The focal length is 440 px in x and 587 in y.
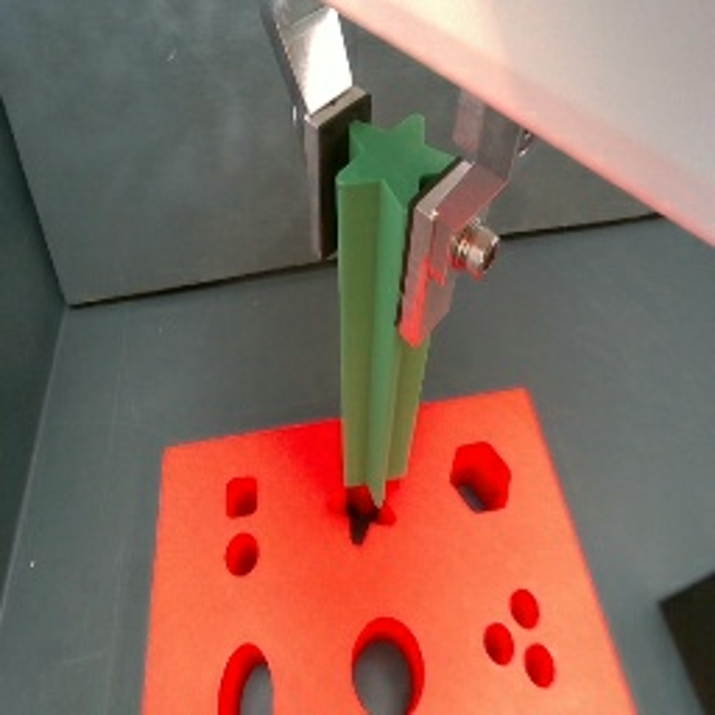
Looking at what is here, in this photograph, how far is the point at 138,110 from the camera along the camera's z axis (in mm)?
352

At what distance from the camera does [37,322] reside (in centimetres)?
34.4

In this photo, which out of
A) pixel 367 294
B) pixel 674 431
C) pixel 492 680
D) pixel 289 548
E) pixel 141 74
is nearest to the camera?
pixel 367 294

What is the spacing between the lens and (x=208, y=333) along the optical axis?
36.6 centimetres

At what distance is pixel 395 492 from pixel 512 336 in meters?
0.173

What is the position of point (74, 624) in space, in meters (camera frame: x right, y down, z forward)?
(-0.169, 0.121, 0.266)

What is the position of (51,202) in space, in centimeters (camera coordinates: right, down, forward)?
(-24.5, -9.8, 35.7)

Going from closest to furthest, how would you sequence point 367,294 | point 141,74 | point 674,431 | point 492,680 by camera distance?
point 367,294, point 492,680, point 674,431, point 141,74

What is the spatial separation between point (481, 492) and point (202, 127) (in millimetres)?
306

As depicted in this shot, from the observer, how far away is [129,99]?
1.148 feet

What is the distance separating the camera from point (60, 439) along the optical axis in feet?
1.055

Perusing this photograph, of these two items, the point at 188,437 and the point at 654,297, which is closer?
the point at 188,437

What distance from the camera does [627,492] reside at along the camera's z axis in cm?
30.2

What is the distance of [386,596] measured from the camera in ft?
0.741

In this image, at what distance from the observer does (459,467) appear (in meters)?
0.278

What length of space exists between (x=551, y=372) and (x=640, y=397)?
6.8 cm

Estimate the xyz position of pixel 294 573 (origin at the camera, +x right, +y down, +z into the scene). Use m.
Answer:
(-0.029, 0.085, 0.231)

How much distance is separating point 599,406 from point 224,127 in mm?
344

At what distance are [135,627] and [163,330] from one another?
17.7 centimetres

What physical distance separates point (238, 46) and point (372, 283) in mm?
288

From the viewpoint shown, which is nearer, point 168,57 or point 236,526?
point 236,526

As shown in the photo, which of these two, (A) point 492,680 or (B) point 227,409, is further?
(B) point 227,409

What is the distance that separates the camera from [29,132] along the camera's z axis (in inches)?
13.58
